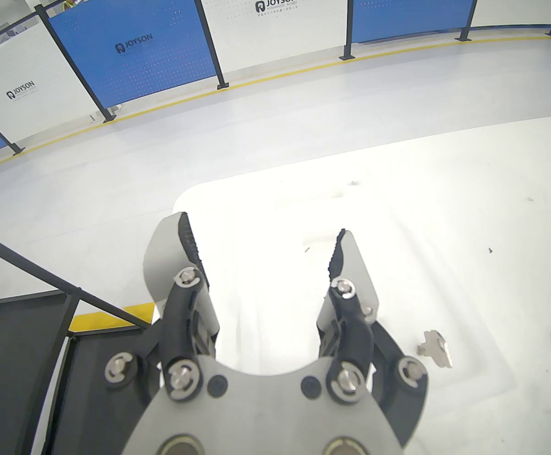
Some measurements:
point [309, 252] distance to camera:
238 millimeters
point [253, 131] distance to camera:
1776 millimeters
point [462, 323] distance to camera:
207 millimeters
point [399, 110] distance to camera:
1677 millimeters
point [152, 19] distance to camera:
1919 millimeters
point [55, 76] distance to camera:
2057 millimeters
